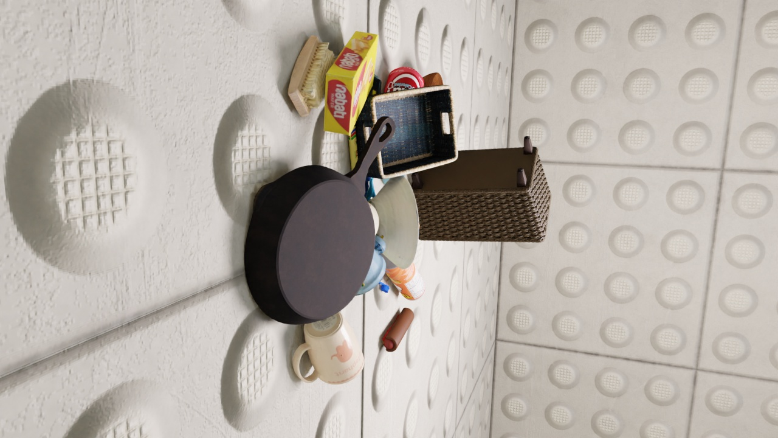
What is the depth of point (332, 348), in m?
0.833
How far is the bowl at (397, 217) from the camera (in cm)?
102.1
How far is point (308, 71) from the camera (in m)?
0.776
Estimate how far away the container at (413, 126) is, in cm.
101.7
